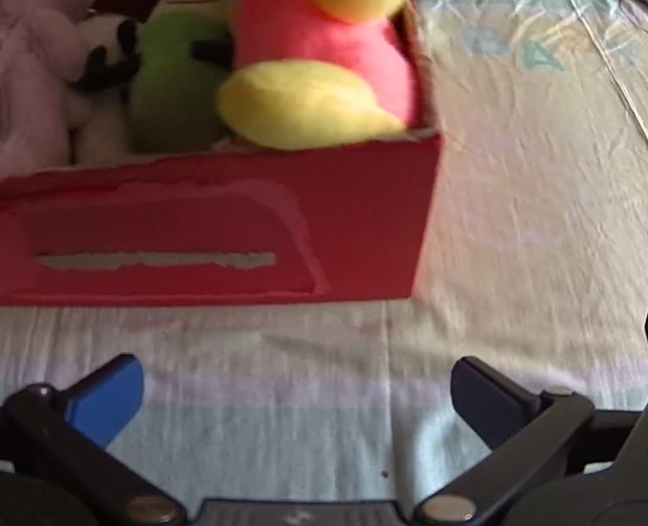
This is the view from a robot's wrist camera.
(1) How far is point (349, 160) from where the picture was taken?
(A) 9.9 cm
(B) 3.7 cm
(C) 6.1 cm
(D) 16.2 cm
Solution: (D)
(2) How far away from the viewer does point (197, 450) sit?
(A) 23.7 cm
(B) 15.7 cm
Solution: (A)
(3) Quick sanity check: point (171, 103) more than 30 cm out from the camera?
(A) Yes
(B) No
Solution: (B)
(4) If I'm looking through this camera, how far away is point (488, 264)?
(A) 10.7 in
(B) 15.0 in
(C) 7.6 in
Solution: (A)
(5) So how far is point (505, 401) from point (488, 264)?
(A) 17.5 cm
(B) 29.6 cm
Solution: (A)
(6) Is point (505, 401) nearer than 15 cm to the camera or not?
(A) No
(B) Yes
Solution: (B)
